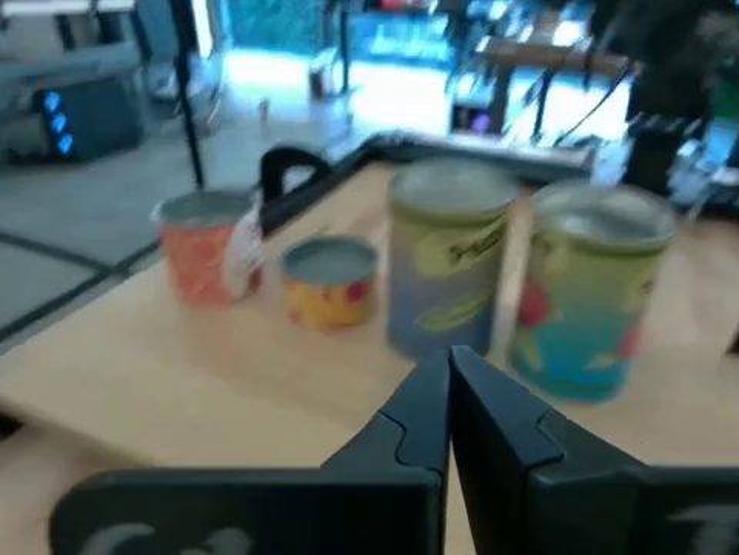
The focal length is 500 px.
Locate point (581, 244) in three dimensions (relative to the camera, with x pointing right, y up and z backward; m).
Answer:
(0.093, 0.015, -0.215)

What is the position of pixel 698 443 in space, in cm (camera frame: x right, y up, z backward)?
(16.1, -8.1, -23.3)

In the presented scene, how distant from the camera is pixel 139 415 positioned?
0.257 metres

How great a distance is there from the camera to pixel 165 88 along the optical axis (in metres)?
3.776

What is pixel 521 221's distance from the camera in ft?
1.789

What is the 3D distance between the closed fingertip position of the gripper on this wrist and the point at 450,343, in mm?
170

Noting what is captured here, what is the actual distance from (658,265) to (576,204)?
47mm

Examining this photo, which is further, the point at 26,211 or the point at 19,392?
the point at 26,211

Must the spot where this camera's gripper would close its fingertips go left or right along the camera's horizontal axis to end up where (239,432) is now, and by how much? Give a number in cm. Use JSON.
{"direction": "left", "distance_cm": 8.0}

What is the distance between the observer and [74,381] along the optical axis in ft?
0.912

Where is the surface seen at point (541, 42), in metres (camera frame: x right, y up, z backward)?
(0.599, 0.819, -1.708)

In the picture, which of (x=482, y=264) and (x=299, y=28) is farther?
(x=299, y=28)

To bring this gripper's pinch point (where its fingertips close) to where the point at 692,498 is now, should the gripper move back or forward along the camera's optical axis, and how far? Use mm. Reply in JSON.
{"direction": "back", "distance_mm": 75}

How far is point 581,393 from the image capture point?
254 millimetres

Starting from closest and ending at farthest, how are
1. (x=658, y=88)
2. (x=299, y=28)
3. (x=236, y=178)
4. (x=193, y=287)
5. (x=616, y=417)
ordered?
1. (x=616, y=417)
2. (x=193, y=287)
3. (x=658, y=88)
4. (x=236, y=178)
5. (x=299, y=28)

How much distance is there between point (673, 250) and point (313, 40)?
4043 millimetres

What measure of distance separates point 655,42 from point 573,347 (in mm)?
234

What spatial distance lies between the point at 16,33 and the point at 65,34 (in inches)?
11.24

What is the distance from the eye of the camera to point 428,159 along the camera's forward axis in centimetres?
68.2

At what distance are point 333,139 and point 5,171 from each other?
1902 mm

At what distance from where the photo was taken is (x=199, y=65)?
403.0cm

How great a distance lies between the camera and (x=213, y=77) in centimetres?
393.6

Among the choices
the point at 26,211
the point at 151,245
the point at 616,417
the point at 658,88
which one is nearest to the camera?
the point at 616,417

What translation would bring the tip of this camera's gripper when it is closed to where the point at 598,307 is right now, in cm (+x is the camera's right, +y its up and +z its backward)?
(9.1, 0.6, -11.9)

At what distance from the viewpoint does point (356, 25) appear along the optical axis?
378.0cm

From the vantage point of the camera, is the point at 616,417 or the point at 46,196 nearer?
the point at 616,417

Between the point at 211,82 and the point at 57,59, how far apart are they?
1.025m
